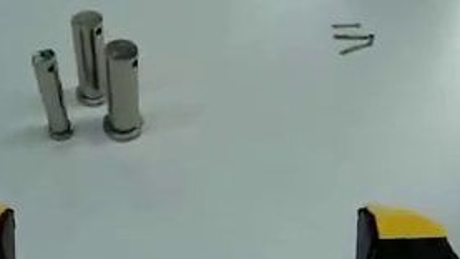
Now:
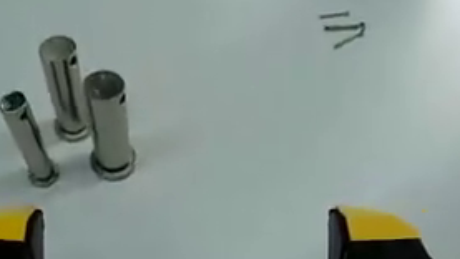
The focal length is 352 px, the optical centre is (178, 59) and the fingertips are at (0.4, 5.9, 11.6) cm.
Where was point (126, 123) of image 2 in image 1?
[137, 89]
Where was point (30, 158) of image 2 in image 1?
[52, 114]
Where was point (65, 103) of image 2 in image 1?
[88, 71]
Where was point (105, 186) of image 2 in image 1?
[114, 146]
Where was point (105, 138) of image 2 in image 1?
[118, 102]
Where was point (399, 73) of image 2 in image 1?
[404, 85]
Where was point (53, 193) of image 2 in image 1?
[68, 147]
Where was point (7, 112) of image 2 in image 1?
[38, 64]
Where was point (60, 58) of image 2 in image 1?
[88, 28]
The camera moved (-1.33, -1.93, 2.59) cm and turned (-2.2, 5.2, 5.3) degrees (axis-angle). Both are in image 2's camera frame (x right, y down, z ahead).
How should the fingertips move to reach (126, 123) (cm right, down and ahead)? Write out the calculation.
Match in image 1: (137, 89)
Lens distortion: small
Corrected for the turn = (137, 89) rotated by (2.2, -5.2, -5.3) degrees = (107, 81)
Disparity in y = 81 − 123 = -42 px
Pixels from centre = 81 − 59 = 22 px
Depth = (focal length × move down − pixels from centre × move ahead) / disparity = (352 × (-1.93) − 22 × 2.59) / (-42) = (-679.36 − 56.98) / (-42) = -736.34 / (-42) = 17.5 cm
Right of the camera = (x − centre x) × depth / focal length = (126 − 178) × 17.5 / 352 = -2.6 cm
Down from the camera = (y − centre y) × depth / focal length = (123 − 59) × 17.5 / 352 = 3.2 cm
From the fingertips = (right, down, depth) − fingertips = (-2.6, 3.2, 17.5) − (0.4, 5.9, 11.6) = (-3.0, -2.7, 5.9) cm
If I closed now, would that point be between the fingertips? no
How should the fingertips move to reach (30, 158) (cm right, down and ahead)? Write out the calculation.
Match in image 1: (52, 114)
Lens distortion: too large to triangulate
Depth ≈ 16.4 cm
Right of the camera ≈ -7.6 cm
Down from the camera ≈ 5.1 cm
From the fingertips = (right, down, depth) − fingertips = (-7.6, 5.1, 16.4) − (0.4, 5.9, 11.6) = (-8.0, -0.8, 4.8) cm
If I closed now, would that point be between the fingertips? no
